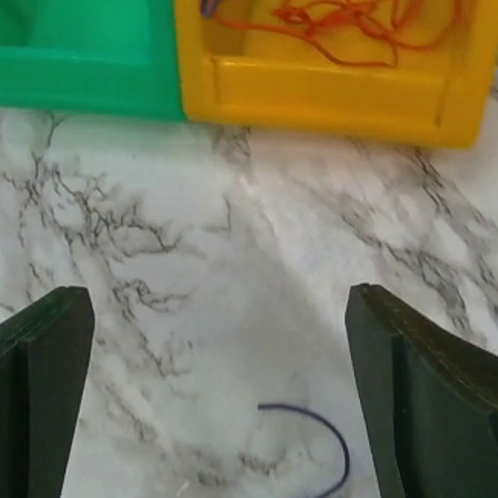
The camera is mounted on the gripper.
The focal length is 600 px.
Do you know how far the fingertips are from the yellow plastic bin @ 253,78 (centimeters)?
=> 12.0 cm.
